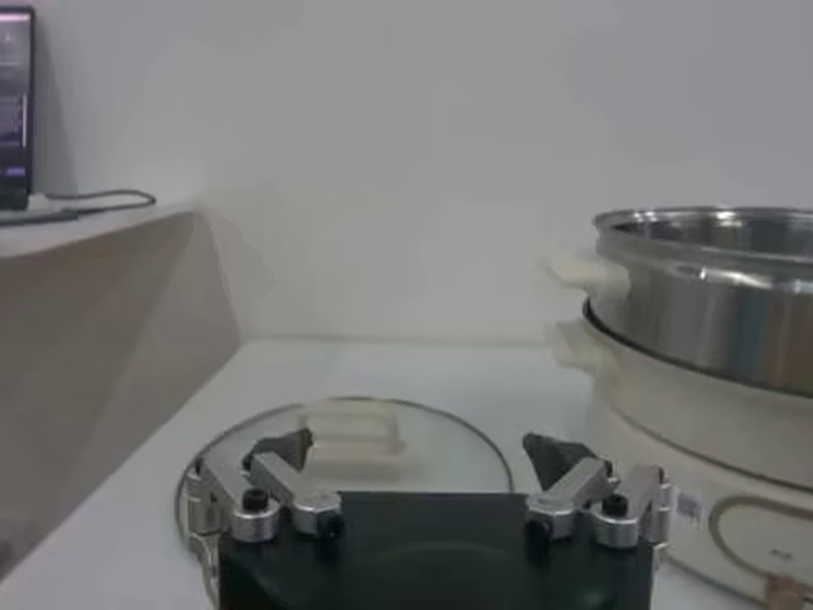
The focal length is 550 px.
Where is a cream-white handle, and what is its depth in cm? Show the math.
Location: (579, 350)
Opposite edges: (563, 366), (596, 337)
Apparent size = √((596 − 563)² + (366 − 337)²) = 44 px
Real size ≈ 3.4 cm
Depth = focal length × real size ÷ apparent size = 550 × 3.4 ÷ 44 = 42.5 cm
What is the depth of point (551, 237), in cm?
71.9
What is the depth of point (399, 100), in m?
0.705
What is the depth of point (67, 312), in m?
0.839
